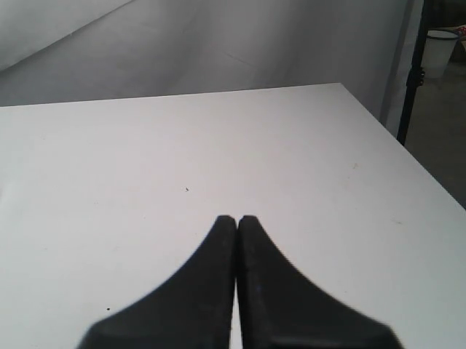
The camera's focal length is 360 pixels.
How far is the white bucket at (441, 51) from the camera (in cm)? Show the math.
True size ~ 33.7 cm
Opposite edges: (434, 78), (444, 31)
Size in pixels = sqrt((444 - 434)**2 + (78 - 31)**2) = 48 px
Distance = focal length * true size / size in pixels = 360 * 33.7 / 48 = 252.8 cm
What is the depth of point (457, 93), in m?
2.419
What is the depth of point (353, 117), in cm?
58.0
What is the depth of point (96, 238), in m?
0.369
